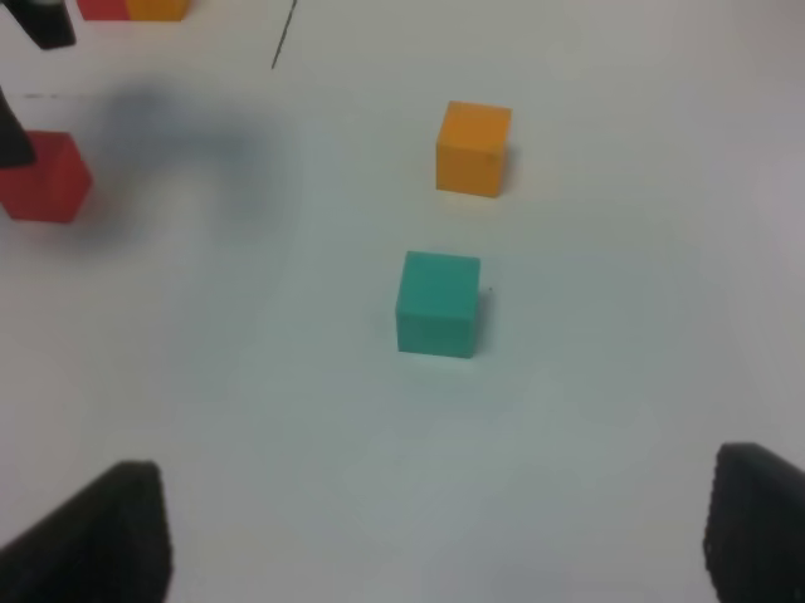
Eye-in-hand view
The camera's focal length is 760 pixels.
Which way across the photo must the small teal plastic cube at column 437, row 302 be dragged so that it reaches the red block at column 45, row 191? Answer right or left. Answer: Left
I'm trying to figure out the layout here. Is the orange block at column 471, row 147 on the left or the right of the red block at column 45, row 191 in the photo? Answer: Right
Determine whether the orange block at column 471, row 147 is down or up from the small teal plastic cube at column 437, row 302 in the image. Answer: Up
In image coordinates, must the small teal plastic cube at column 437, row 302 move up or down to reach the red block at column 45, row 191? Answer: Up
